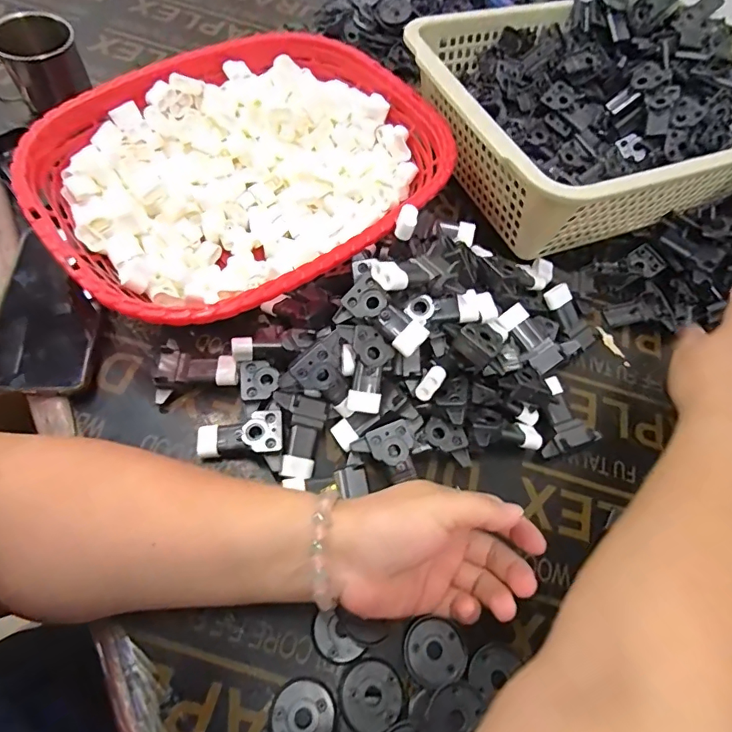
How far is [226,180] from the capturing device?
453mm

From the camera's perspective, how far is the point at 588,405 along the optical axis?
432 millimetres

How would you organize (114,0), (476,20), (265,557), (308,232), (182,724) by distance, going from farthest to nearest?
(114,0), (476,20), (308,232), (182,724), (265,557)

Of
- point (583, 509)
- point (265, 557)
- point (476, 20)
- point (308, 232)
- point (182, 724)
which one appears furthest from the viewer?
point (476, 20)

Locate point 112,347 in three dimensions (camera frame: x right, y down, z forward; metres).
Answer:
(-0.217, -0.016, 0.403)

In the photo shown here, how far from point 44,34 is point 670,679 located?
2.342 feet

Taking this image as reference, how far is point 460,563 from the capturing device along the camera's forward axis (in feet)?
1.037

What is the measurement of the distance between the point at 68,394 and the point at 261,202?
0.242 metres

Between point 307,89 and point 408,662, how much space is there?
0.518 m

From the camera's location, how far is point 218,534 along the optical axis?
26.9cm

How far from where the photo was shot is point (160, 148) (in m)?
0.442

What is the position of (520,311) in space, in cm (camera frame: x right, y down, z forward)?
(13.6, -4.8, 41.3)

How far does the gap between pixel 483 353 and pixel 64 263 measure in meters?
0.315

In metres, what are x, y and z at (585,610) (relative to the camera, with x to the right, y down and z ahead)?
(0.115, 0.128, 0.246)

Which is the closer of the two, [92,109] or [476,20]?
[92,109]

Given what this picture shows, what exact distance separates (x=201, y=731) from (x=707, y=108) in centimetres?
72.7

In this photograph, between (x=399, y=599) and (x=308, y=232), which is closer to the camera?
(x=399, y=599)

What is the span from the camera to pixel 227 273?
0.424m

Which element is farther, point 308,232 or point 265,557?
point 308,232

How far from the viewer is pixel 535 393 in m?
0.380

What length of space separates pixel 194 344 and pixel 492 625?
0.328m

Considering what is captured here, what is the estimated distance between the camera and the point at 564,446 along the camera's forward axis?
39.1 cm

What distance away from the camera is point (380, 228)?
1.247 ft
